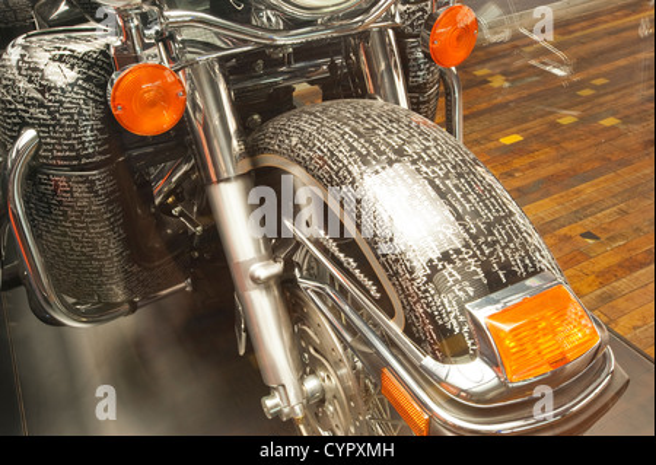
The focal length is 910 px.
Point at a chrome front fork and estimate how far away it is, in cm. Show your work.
Position in the image: (241, 239)
Edges: (197, 64), (293, 417)
Size in pixels = sqrt((293 - 197)^2 + (417 - 64)^2) = 366 px
Real size ≈ 51.0 cm
Distance = focal length * real size / size in pixels = 910 * 51.0 / 366 = 126.8 cm
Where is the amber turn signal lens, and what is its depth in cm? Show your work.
Position in the image: (541, 333)
Edges: (497, 349), (589, 317)
Size in pixels = sqrt((589 - 497)^2 + (349 - 317)^2) = 97 px
Real size ≈ 11.4 cm
Distance = focal length * real size / size in pixels = 910 * 11.4 / 97 = 106.9 cm
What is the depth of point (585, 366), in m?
1.104
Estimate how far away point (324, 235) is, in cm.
123.0
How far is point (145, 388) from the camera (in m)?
1.686
